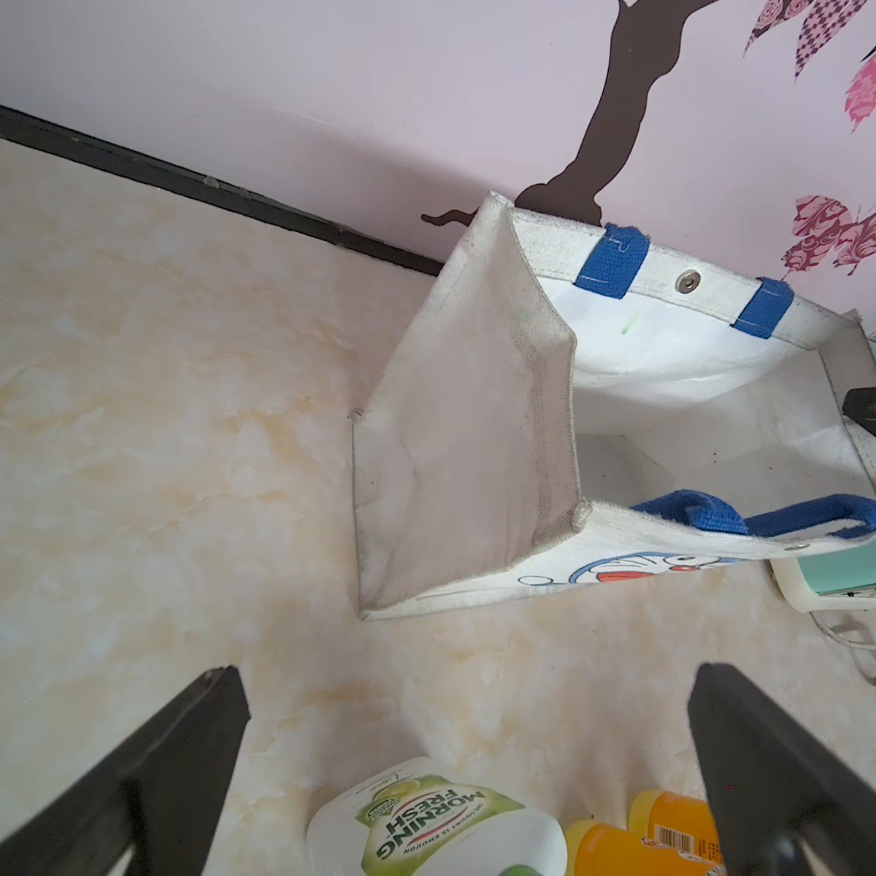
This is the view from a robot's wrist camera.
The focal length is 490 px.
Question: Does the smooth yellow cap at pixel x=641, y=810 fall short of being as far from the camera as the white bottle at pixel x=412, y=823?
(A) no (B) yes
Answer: (A)

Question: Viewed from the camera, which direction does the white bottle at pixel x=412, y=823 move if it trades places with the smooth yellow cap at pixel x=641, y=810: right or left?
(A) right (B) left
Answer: (A)

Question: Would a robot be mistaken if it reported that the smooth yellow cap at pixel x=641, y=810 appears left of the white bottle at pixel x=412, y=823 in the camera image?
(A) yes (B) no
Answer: (A)

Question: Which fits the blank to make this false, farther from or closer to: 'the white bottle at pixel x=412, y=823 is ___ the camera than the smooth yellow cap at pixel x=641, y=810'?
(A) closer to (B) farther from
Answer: (B)

